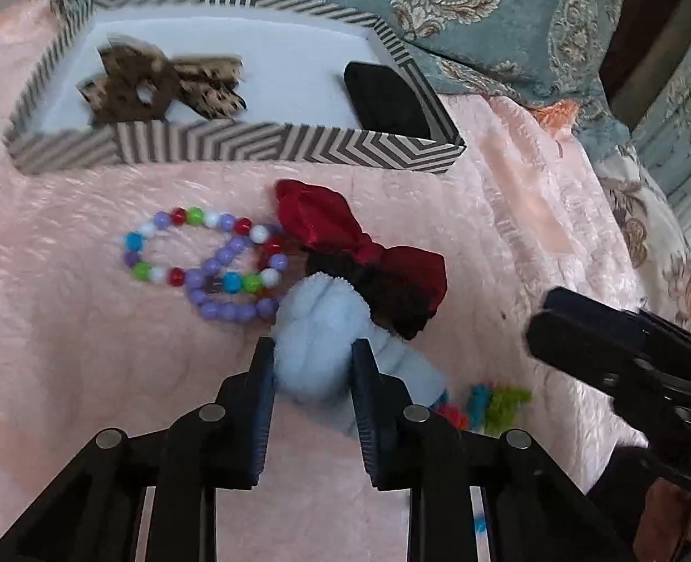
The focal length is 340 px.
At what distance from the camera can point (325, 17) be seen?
30.7cm

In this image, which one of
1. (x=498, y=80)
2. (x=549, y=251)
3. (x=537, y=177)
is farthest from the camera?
(x=498, y=80)

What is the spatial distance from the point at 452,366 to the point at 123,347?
0.563 feet

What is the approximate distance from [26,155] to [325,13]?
33.5 cm

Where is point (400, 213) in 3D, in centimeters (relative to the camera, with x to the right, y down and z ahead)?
(3.8, -4.7, 23.4)

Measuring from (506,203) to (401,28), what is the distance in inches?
10.28

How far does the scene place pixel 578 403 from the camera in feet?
0.647

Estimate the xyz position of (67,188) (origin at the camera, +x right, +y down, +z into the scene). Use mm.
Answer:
(-163, -54, 148)

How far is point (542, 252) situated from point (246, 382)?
0.268 m

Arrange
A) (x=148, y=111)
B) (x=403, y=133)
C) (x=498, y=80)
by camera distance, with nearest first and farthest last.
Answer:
(x=148, y=111) → (x=403, y=133) → (x=498, y=80)

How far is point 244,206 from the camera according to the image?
0.614 ft

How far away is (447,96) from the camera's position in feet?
1.203

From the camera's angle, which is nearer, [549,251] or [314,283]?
[314,283]

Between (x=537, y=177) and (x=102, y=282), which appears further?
(x=537, y=177)

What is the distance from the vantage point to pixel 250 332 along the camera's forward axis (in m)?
0.155

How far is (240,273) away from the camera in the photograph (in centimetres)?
16.8

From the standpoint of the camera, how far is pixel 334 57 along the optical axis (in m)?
0.300

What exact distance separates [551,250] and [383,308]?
23.1 cm

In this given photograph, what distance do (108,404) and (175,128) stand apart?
148 mm

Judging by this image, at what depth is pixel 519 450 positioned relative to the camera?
0.066 metres

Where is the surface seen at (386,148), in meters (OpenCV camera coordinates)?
(0.030, -0.093, 0.229)

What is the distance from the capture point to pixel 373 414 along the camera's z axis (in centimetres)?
8.3
